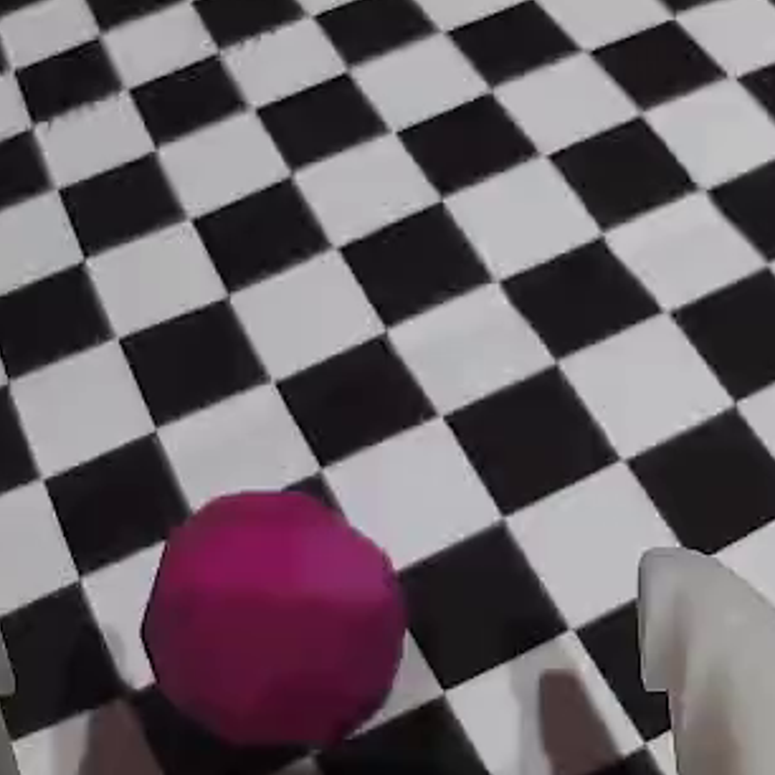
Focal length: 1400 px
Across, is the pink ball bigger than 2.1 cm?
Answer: yes
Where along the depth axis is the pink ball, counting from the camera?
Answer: roughly 16.4 cm
